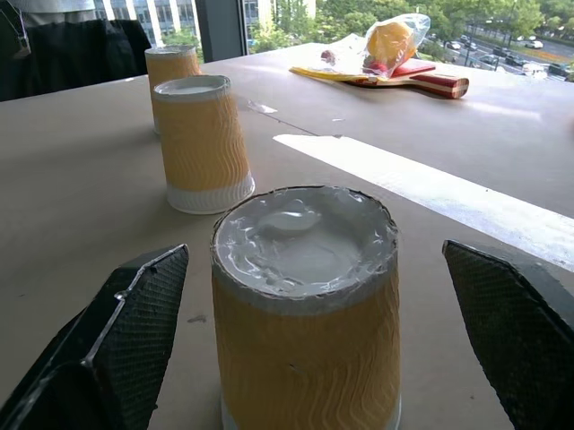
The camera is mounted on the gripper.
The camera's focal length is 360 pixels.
Is it the spot at (318, 134) or the spot at (360, 346) that's farther from the camera?
Answer:
The spot at (318, 134).
Tell me which of the spot at (296, 69) and the spot at (382, 218) sits nearer to the lens.
Answer:
The spot at (382, 218).
Depth to the spot at (130, 370), please. Roughly is fine.
Answer:
67 mm.
From the camera's viewpoint, is the spot at (391, 357) closer in than the spot at (520, 348)? (yes/no)
Answer:
No.
